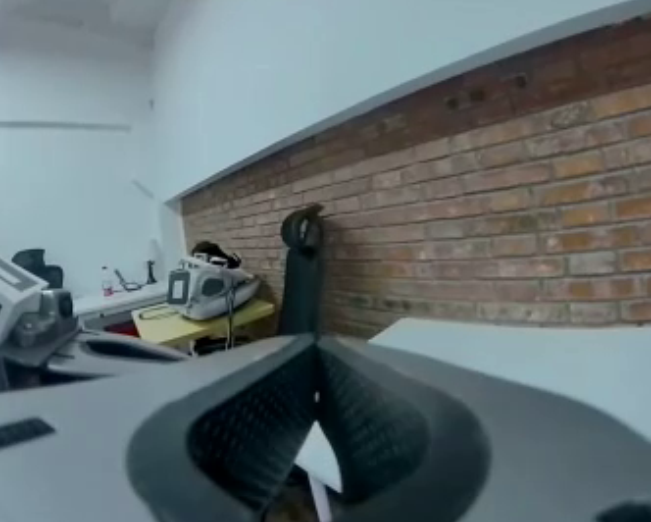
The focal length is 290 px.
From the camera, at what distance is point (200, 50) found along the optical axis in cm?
133.8

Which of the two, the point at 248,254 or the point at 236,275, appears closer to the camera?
the point at 236,275

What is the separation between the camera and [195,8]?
1.345m

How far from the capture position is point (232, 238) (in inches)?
65.47

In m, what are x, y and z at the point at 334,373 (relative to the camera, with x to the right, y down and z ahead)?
(0.003, 0.039, 0.102)

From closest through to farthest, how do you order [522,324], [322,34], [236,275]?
[522,324] < [322,34] < [236,275]

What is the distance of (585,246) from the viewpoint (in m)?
0.544

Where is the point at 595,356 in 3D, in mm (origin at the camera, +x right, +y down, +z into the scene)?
(528, 218, 470)

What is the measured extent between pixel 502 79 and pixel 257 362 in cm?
81.3

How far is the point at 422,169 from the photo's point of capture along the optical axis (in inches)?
31.26

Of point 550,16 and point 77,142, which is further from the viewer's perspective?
point 77,142

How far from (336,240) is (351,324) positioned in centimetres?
31.9

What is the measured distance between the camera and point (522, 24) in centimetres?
40.5

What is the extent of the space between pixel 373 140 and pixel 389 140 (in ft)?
0.193

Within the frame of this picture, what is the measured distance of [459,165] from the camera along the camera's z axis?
71.6 centimetres

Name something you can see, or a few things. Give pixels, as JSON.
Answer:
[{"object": "table", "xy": [595, 371]}]

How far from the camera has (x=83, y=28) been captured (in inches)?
61.62

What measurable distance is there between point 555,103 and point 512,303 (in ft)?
1.658
